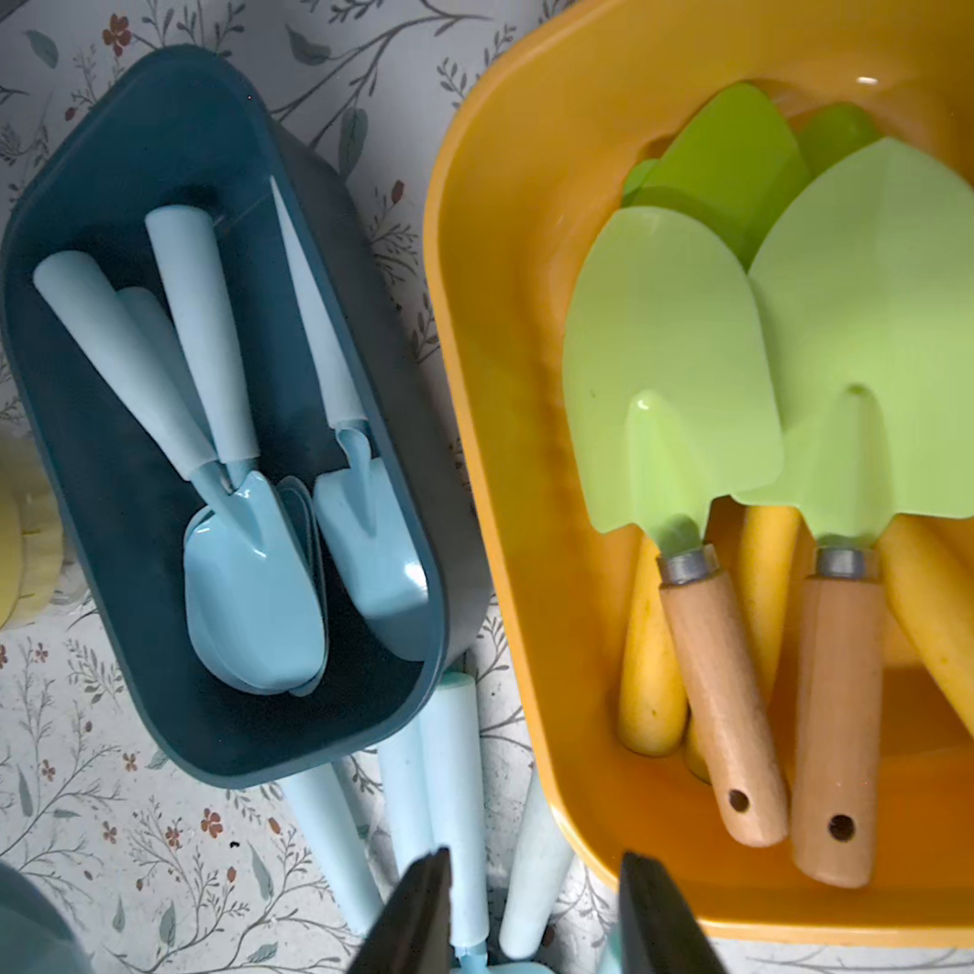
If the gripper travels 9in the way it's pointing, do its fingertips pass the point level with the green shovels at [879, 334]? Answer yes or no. Yes.
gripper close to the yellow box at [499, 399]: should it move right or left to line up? Left.
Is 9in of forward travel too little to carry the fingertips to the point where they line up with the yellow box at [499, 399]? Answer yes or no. No.
